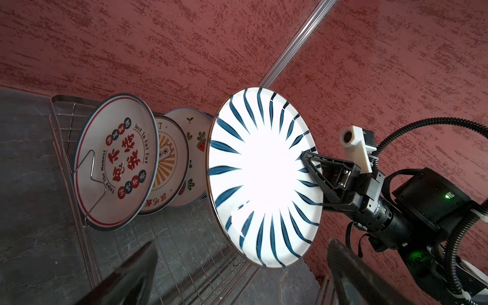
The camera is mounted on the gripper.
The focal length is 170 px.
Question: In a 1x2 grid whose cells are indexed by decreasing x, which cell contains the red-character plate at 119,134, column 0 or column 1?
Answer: column 1

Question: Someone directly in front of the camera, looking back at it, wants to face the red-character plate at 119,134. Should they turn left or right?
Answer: right

